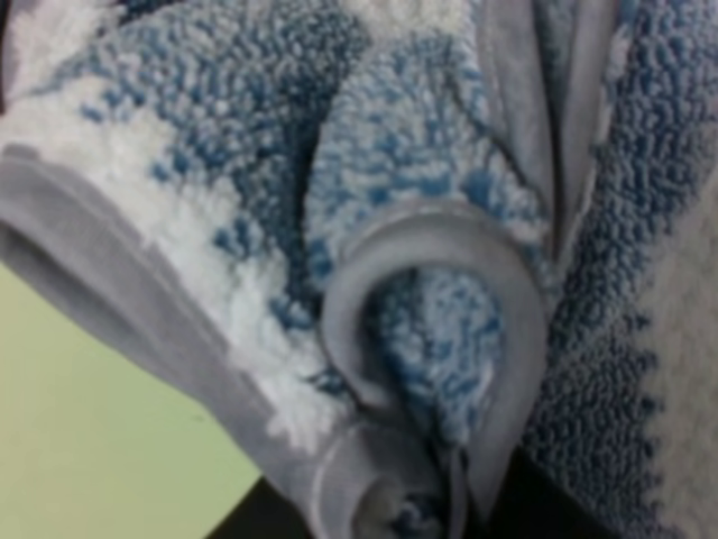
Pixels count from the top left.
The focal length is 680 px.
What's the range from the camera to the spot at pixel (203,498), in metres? 0.214 metres, roughly.
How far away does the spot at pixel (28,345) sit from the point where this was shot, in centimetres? 20.1 centimetres, roughly.
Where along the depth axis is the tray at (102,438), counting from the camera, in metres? 0.209 metres from the camera.
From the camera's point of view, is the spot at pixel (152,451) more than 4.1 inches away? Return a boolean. True
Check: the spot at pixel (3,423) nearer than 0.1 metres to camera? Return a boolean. False
